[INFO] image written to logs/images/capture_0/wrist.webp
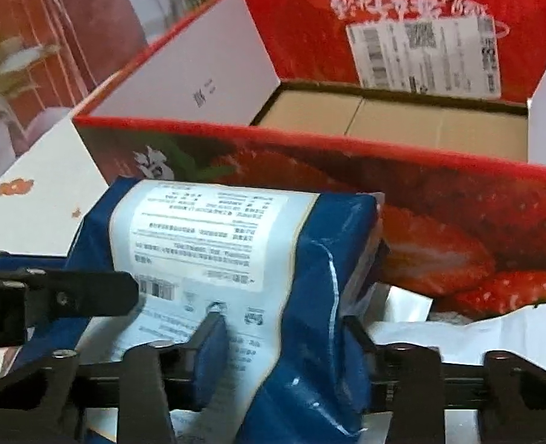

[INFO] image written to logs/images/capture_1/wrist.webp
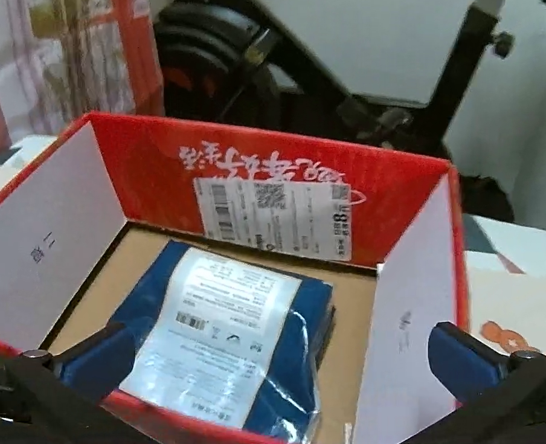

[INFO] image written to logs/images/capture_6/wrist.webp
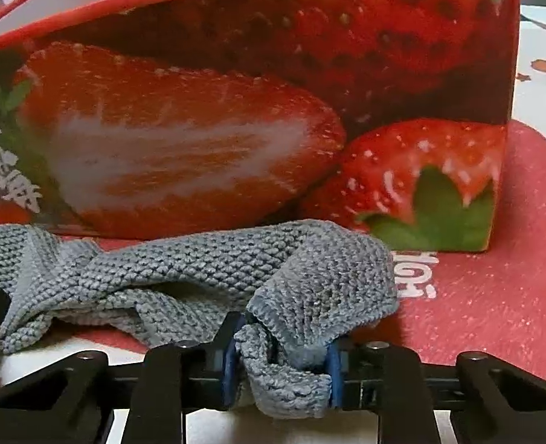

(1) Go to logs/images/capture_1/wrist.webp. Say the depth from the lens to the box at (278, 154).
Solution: It's roughly 33.6 cm from the lens.
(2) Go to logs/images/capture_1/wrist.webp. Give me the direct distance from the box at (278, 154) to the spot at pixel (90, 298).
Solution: Around 20.0 cm.
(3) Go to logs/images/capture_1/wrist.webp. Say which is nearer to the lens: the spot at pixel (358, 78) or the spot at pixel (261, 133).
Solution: The spot at pixel (261, 133) is closer to the camera.
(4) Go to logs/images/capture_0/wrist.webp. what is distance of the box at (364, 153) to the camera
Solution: Estimated at 17.6 cm.
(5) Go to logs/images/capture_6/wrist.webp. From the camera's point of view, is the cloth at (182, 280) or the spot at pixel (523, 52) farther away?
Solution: Probably the spot at pixel (523, 52).
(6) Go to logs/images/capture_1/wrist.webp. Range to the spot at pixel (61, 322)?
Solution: About 34.0 cm.
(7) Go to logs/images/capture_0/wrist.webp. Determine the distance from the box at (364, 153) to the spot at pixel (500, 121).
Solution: It's about 23.7 cm.
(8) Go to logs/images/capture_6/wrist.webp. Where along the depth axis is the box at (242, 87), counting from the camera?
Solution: That's 15.0 cm.
